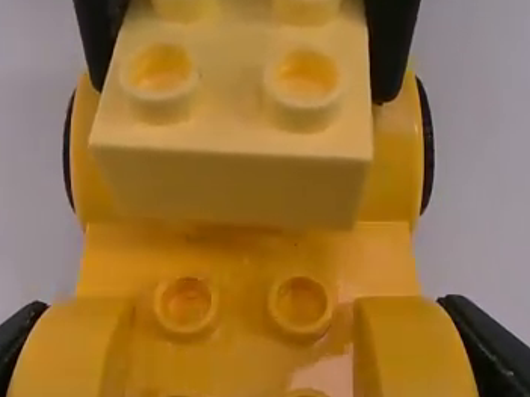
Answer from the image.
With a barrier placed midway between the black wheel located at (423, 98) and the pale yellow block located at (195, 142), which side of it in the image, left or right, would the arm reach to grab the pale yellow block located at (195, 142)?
left
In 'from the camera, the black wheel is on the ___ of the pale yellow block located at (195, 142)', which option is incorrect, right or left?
left
